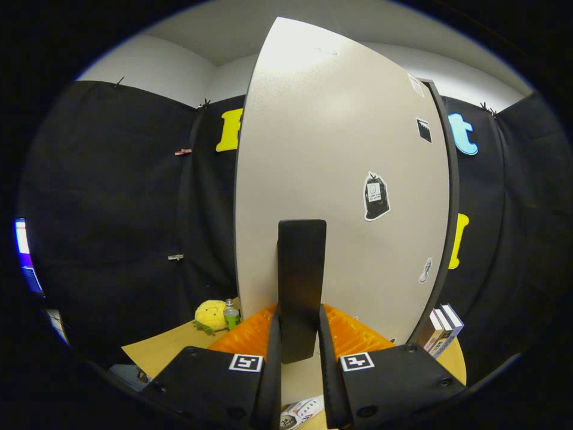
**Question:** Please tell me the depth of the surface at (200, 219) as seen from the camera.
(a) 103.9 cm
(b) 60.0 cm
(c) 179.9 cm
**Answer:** (a)

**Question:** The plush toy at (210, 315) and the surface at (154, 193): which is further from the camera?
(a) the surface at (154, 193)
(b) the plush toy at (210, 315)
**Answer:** (a)

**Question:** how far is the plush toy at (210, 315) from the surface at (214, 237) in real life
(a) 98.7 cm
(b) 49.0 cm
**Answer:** (b)

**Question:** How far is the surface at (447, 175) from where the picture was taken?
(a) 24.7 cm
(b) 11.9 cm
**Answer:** (a)

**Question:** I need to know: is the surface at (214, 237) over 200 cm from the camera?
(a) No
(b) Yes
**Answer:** (a)

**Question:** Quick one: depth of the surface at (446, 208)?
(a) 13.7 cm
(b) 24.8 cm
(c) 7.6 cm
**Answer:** (b)

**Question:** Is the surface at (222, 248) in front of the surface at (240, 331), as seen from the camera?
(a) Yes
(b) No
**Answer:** (b)

